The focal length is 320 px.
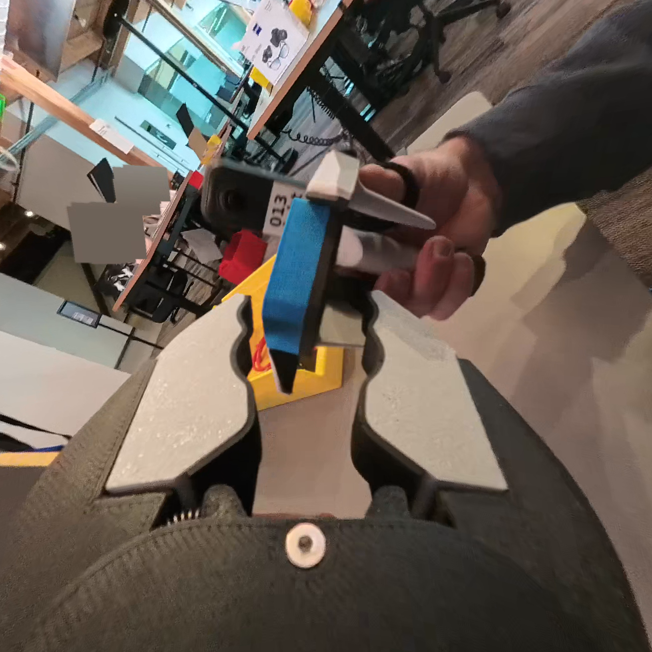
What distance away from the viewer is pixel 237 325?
0.340 ft

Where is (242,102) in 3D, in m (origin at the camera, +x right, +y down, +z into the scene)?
(-1.261, -3.324, 4.650)

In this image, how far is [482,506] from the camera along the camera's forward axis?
60 mm

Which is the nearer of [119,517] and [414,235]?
[119,517]

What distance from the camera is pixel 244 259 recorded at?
2776 millimetres

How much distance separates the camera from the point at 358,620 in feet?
0.140

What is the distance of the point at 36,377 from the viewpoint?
3706mm

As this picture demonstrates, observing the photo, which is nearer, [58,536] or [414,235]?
[58,536]

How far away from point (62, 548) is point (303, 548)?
3.9 cm

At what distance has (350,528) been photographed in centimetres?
5.2

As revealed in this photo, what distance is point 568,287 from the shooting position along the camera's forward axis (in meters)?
0.273

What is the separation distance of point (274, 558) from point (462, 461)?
0.040m

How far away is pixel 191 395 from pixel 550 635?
0.243 ft

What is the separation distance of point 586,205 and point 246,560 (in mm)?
1317

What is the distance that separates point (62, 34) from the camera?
3106 mm

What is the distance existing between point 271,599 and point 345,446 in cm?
34.5

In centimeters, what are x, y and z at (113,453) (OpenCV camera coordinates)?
(-4.4, 2.6, 6.4)

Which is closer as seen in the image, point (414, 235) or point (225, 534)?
point (225, 534)

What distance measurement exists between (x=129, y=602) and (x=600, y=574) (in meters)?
0.069

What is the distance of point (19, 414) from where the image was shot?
11.262 ft

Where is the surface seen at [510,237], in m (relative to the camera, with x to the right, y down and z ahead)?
(0.182, -0.090, 0.332)
